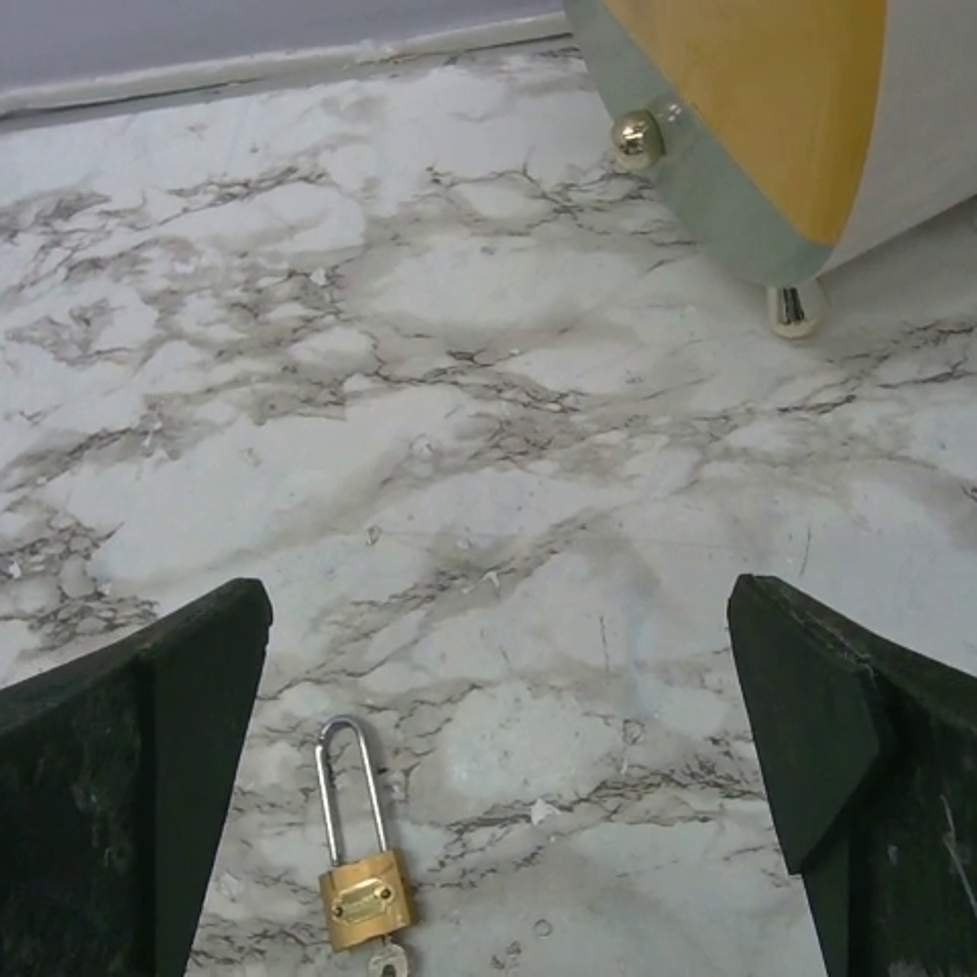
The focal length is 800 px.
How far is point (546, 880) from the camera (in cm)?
27.6
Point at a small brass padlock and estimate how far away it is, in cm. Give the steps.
Position in the image: (365, 894)
Opposite edges: (322, 726), (375, 938)
Span in the image = sqrt((375 - 322)**2 + (938 - 726)**2) = 219 px
Physical span ~ 7.9 cm
Distance from the camera = focal length * physical span / span in the image = 800 * 7.9 / 219 = 28.9 cm
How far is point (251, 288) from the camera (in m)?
0.420
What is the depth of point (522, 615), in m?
0.316
